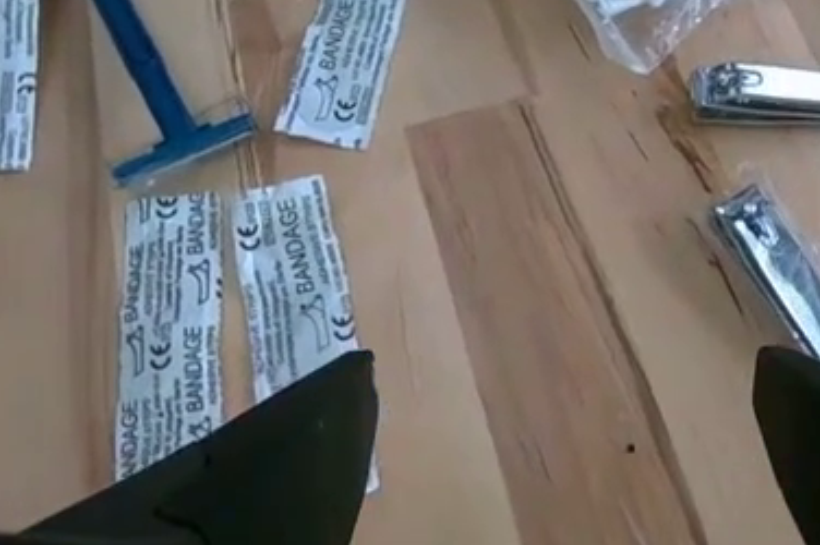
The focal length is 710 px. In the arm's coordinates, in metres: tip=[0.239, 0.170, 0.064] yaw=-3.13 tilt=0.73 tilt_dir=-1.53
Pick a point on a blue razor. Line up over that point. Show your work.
Blue razor: at (138, 46)
Spot straight below the gripper: (562, 434)
Offset right in the image ≈ -0.123 m
Offset up in the image ≈ 0.108 m
Image right, in the arm's axes = (cos(yaw), sin(yaw)) = (cos(-3.13), sin(-3.13)) = (-1.000, -0.012)
Image up, in the arm's axes = (-sin(yaw), cos(yaw)) = (0.012, -1.000)
Move = offset right × image right + offset up × image up = -0.123 × (-1.000, -0.012) + 0.108 × (0.012, -1.000) = (0.124, -0.107) m
Goal = tip + move = (0.239, 0.170) + (0.124, -0.107) = (0.363, 0.063) m
Distance to move = √(0.124² + (-0.107)²) = 0.164 m
Lined up before moving (within 0.02 m)? 0.164 ≥ 0.02, so no
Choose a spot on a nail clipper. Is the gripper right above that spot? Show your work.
Nail clipper: at (814, 92)
Spot straight below the gripper: (562, 434)
Offset right in the image ≈ 0.077 m
Offset up in the image ≈ 0.098 m
Image right, in the arm's axes = (cos(yaw), sin(yaw)) = (cos(-3.13), sin(-3.13)) = (-1.000, -0.012)
Image up, in the arm's axes = (-sin(yaw), cos(yaw)) = (0.012, -1.000)
Move = offset right × image right + offset up × image up = 0.077 × (-1.000, -0.012) + 0.098 × (0.012, -1.000) = (-0.076, -0.099) m
Goal = tip + move = (0.239, 0.170) + (-0.076, -0.099) = (0.163, 0.071) m
Distance to move = √((-0.076)² + (-0.099)²) = 0.125 m
Lined up (within 0.02 m)? 0.125 ≥ 0.02, so no
